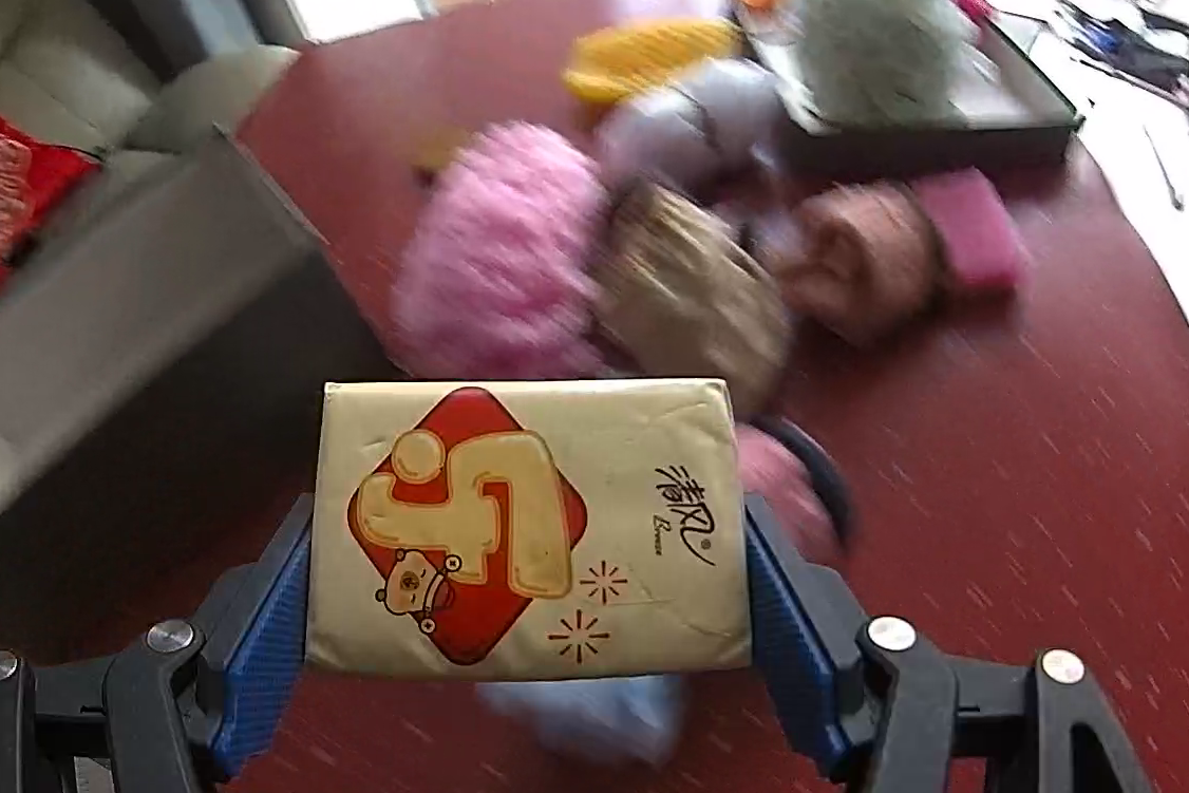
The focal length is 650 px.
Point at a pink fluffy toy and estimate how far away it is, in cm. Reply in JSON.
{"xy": [494, 287], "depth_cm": 26.5}
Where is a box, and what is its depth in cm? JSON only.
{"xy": [501, 530], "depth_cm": 9.7}
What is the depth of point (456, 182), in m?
0.314
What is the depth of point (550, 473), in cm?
10.1
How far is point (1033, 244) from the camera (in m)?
0.271
